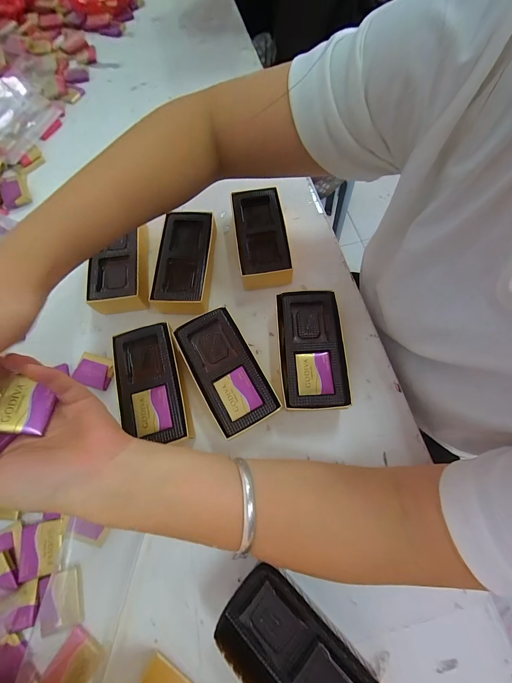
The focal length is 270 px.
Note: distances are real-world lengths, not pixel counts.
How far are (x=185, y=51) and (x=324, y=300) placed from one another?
53.4 cm

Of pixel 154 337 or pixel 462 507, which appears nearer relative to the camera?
pixel 462 507

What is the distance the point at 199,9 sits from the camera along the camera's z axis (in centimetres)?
49.0

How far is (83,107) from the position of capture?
0.43 metres

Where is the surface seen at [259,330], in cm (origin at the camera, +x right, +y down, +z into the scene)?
(0.4, -1.2, 29.8)

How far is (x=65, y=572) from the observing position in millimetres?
228

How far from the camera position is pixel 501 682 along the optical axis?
0.20 meters

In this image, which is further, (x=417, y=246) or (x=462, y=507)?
(x=417, y=246)

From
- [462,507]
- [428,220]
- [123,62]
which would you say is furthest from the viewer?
[123,62]

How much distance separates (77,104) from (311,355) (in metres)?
0.54

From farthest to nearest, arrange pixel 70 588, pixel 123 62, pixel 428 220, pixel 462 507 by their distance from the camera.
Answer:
pixel 123 62 → pixel 70 588 → pixel 428 220 → pixel 462 507

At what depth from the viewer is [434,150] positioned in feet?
0.58

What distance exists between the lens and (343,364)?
254mm

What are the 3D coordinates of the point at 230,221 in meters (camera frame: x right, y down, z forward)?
(-0.031, -0.149, 0.341)

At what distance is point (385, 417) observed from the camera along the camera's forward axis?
0.27 metres

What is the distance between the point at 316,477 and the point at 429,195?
8.48 inches

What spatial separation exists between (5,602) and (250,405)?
24.9 centimetres

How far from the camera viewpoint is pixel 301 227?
1.123ft

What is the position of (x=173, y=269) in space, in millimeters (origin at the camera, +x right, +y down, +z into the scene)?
(-89, -77, 293)

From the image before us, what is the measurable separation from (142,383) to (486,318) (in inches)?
11.25

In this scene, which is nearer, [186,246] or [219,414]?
[219,414]

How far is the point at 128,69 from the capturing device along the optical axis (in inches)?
17.76

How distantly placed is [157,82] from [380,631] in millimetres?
757
